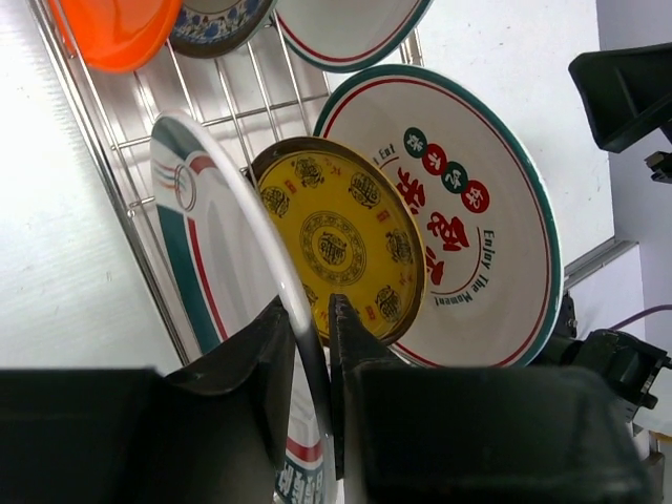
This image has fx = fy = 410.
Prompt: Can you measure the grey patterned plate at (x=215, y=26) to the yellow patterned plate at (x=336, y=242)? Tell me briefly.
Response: They're about 147 mm apart.

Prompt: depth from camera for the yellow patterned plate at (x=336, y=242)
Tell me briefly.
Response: Depth: 278 mm.

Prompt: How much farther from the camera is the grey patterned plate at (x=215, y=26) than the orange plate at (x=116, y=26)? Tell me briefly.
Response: Roughly 31 mm.

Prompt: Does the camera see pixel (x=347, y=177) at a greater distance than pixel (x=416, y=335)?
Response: no

